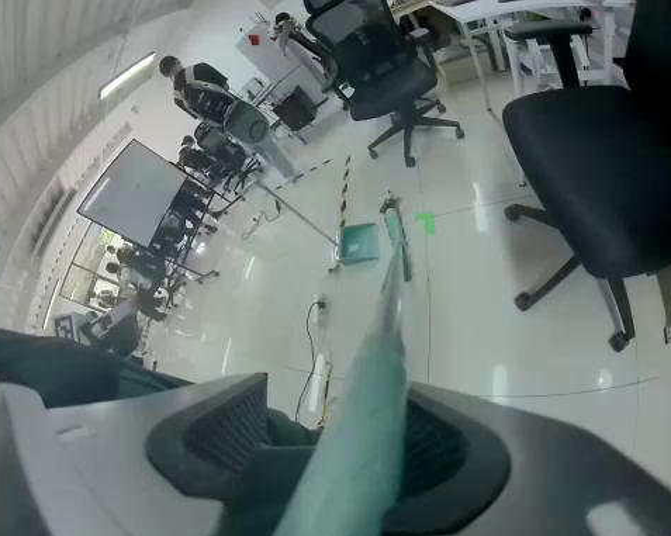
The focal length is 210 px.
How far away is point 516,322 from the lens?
0.62m

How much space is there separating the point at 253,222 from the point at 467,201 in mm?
2106

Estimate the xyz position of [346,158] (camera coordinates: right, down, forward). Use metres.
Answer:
(0.103, -0.950, 1.733)

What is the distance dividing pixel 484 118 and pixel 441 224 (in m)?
0.86

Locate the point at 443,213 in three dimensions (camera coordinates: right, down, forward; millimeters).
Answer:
(539, -275, 989)

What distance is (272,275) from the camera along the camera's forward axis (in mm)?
1630

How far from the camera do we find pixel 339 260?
3.823 ft

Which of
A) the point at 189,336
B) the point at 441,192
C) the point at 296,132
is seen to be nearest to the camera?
the point at 441,192

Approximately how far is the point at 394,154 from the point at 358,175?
1.000 ft

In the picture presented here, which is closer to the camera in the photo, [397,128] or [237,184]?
[397,128]

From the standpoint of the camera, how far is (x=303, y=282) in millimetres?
1378

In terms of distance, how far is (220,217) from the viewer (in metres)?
3.35

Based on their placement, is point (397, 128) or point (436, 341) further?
point (397, 128)

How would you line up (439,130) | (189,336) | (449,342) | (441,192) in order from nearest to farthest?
(449,342), (441,192), (439,130), (189,336)

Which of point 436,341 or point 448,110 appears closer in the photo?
point 436,341

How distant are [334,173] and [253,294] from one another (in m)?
1.23

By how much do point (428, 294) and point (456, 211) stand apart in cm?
43.9

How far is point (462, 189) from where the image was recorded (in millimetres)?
975

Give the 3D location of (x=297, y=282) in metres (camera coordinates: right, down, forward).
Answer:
(-0.256, 0.094, 1.410)

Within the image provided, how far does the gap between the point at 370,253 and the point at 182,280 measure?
144.26 inches

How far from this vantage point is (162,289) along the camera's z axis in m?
3.12

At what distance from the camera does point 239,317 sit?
1.66 m

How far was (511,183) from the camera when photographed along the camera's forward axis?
2.703ft
